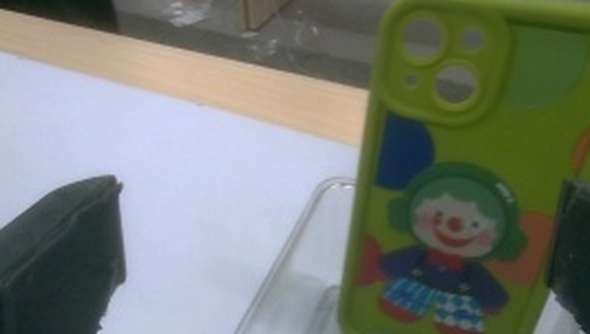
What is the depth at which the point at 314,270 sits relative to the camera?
257 mm

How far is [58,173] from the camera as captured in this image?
1.055 ft

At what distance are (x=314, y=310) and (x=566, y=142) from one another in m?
0.14

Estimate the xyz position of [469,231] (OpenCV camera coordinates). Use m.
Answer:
(0.063, 0.023, 0.175)

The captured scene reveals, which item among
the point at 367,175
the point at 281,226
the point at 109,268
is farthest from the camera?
the point at 281,226

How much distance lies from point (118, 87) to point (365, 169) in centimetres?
28.7

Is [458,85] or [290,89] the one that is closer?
[458,85]

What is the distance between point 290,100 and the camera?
40.9cm

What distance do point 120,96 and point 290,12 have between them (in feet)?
5.50

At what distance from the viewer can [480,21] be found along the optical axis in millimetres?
144

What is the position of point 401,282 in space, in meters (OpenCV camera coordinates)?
(0.043, 0.047, 0.195)

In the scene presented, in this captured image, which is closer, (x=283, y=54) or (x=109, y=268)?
(x=109, y=268)

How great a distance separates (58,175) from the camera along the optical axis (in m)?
0.32

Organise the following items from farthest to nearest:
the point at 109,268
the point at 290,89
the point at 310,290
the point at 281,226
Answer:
the point at 290,89 → the point at 281,226 → the point at 310,290 → the point at 109,268

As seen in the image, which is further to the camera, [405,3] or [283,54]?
[283,54]

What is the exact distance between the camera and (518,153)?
0.16 meters

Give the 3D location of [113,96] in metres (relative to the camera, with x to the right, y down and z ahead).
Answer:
(-0.148, -0.058, 0.389)

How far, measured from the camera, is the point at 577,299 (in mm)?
88

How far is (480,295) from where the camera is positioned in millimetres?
184

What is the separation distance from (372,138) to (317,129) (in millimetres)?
205

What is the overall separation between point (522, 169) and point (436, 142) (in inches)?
1.13

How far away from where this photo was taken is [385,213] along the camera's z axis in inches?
7.28
